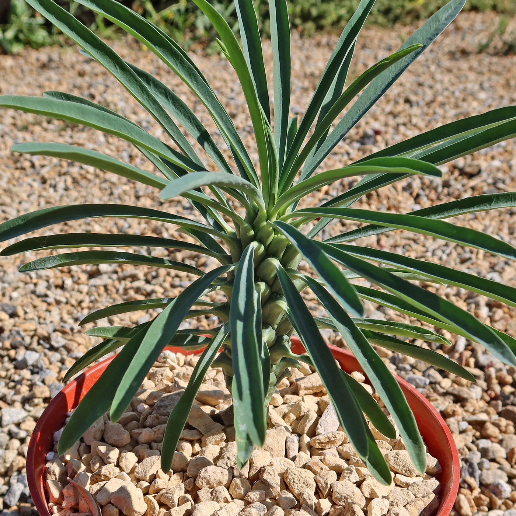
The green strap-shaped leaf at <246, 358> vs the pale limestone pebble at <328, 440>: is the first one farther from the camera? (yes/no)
no
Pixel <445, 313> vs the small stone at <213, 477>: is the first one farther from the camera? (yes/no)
no
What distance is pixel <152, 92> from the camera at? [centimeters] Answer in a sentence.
Relative to the camera, pixel <152, 92> sits at a depth of 37.1 cm.
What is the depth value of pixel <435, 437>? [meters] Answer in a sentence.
From where the picture was taken, pixel <435, 437> is about 0.422 m away.
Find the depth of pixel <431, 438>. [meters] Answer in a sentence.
The camera sees pixel <431, 438> at a depth of 0.425 m.
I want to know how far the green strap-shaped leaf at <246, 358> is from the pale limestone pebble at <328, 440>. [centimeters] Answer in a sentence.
The distance from the green strap-shaped leaf at <246, 358> to the pale limestone pebble at <328, 440> is 13.2 cm.
